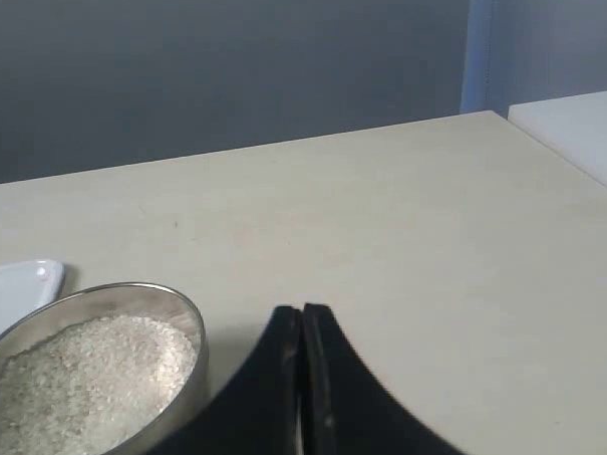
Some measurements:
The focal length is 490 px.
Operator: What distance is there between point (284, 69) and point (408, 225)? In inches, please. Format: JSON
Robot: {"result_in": 18.1}
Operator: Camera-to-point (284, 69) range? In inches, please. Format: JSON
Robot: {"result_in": 32.5}
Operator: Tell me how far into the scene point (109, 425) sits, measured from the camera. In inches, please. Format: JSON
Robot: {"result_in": 10.6}
